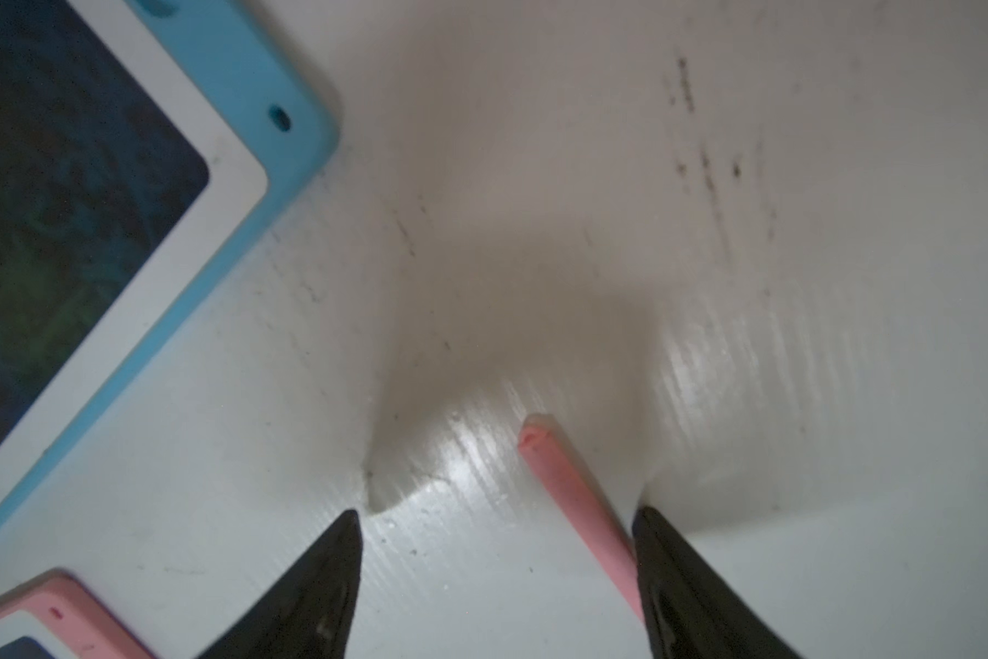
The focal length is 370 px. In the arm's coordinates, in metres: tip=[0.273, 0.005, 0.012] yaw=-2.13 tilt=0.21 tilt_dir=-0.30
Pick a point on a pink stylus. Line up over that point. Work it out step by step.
Pink stylus: at (576, 490)
Where the gripper would land: (493, 525)
Error right in the image ≈ 0.021 m
Error up in the image ≈ 0.012 m
Image right, in the arm's axes = (cos(yaw), sin(yaw)) = (cos(-2.13), sin(-2.13)) = (-0.531, -0.848)
Image up, in the arm's axes = (-sin(yaw), cos(yaw)) = (0.848, -0.531)
Move = error right × image right + error up × image up = 0.021 × (-0.531, -0.848) + 0.012 × (0.848, -0.531) = (-0.001, -0.024) m
Target = tip + move = (0.273, 0.005) + (-0.001, -0.024) = (0.272, -0.019) m
Length of the move = √((-0.001)² + (-0.024)²) = 0.024 m
Already lined up (within 0.02 m)? 0.024 ≥ 0.02, so no
